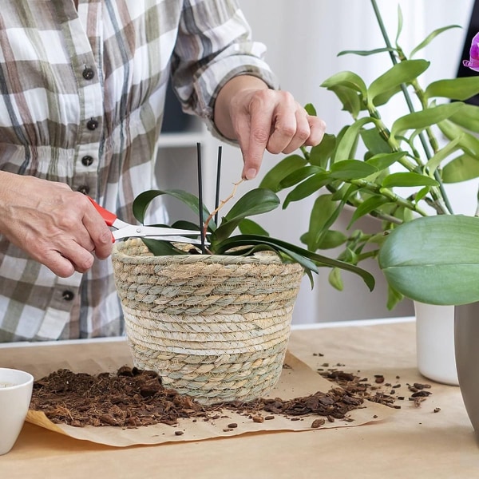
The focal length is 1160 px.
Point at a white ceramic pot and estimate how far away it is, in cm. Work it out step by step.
Pixel: (436, 342)
Edge pixels: (430, 304), (442, 382)
Size in the image = √((442 − 430)² + (382 − 304)²) = 79 px
True size ≈ 8.9 cm
Distance from the camera = focal length × true size / size in the image = 1160 × 8.9 / 79 = 130.7 cm
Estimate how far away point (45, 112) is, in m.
1.50
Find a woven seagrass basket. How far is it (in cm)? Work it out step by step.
Pixel: (207, 318)
Edge pixels: (116, 285), (286, 347)
Size in the image = √((286 − 116)² + (347 − 285)²) = 181 px
True size ≈ 18.6 cm
Distance from the camera = focal length × true size / size in the image = 1160 × 18.6 / 181 = 119.2 cm
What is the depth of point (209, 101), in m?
1.61
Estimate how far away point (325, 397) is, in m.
1.22
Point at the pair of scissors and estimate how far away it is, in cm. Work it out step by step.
Pixel: (144, 230)
Edge pixels: (89, 199), (200, 243)
Size in the image = √((200 − 89)² + (243 − 199)²) = 119 px
True size ≈ 12.7 cm
Distance from the camera = focal length × true size / size in the image = 1160 × 12.7 / 119 = 123.8 cm
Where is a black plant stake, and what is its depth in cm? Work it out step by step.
Pixel: (200, 197)
Edge pixels: (198, 143), (203, 254)
Size in the image = √((203 − 198)² + (254 − 143)²) = 111 px
True size ≈ 11.7 cm
Distance from the camera = focal length × true size / size in the image = 1160 × 11.7 / 111 = 122.3 cm
